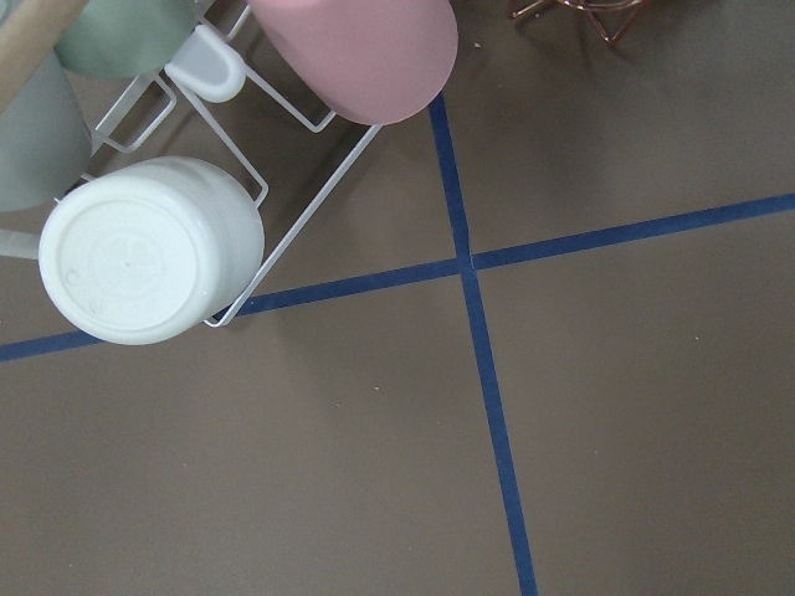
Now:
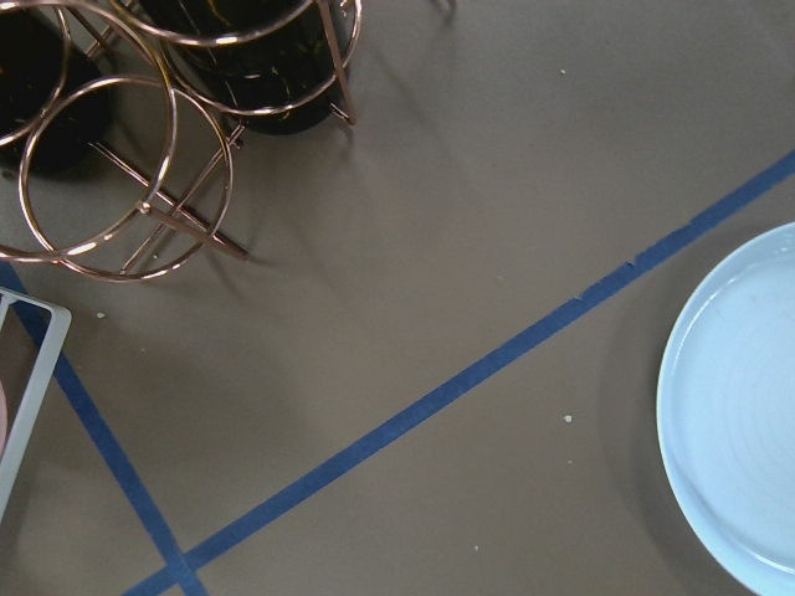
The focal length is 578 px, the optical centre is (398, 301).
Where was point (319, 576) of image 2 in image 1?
[567, 312]
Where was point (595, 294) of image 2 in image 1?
out of view
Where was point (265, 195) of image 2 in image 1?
[643, 0]
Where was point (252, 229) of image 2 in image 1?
[623, 23]
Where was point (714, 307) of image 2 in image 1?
out of view
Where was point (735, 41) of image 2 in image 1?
out of view
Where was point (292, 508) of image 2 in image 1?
[567, 253]
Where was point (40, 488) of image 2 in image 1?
[381, 161]
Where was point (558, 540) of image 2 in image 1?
[759, 359]
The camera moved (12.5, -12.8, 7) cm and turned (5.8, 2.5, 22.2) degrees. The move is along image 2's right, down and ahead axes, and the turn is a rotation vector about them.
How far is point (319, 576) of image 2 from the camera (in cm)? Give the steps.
Match in image 1: (567, 312)
Lens distortion: small
Corrected for the turn = (567, 312) rotated by (-5.8, -2.5, -22.2) degrees = (544, 309)
Shift in y = 309 - 576 = -267 px
Pixels from centre = 309 - 301 = 8 px
Depth = (focal length × move down - pixels from centre × move ahead) / shift = (578 × (-12.8) - 8 × 7) / (-267) = (-7398.4 - 56) / (-267) = -7454.4 / (-267) = 27.9 cm
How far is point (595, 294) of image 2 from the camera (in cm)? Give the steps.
Match in image 1: out of view, so can't triangulate
Estimated depth ≈ 28.8 cm
